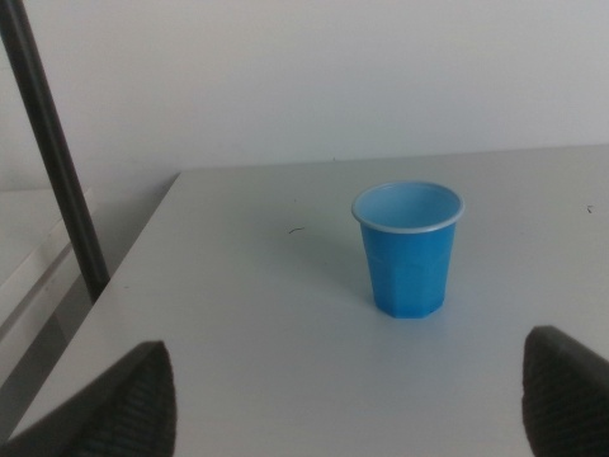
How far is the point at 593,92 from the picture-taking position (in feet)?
1.896

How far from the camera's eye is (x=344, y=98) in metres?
0.610

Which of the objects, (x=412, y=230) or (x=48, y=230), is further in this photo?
(x=48, y=230)

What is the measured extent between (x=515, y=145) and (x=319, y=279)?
0.309 meters

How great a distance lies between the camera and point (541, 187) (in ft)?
1.768

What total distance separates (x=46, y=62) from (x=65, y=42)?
3.3 cm

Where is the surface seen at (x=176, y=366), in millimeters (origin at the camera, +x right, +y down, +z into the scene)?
(-81, 88, 373)

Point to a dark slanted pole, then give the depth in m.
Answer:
[52, 145], 0.465 m

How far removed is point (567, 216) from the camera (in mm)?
484

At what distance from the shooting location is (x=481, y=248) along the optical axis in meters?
0.454

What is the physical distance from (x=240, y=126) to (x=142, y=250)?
19.5 cm

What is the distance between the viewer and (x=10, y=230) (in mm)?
559

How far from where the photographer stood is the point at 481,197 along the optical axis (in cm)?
53.3

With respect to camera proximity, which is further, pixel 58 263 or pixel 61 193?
pixel 58 263

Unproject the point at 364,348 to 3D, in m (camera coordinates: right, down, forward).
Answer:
(0.039, 0.077, 0.367)

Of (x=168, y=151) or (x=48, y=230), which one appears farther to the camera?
(x=168, y=151)

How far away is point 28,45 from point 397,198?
0.949 feet

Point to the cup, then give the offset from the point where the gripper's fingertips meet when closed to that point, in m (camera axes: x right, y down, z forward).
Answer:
[407,248], offset (0.053, -0.019, 0.230)

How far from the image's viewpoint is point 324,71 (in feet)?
1.964
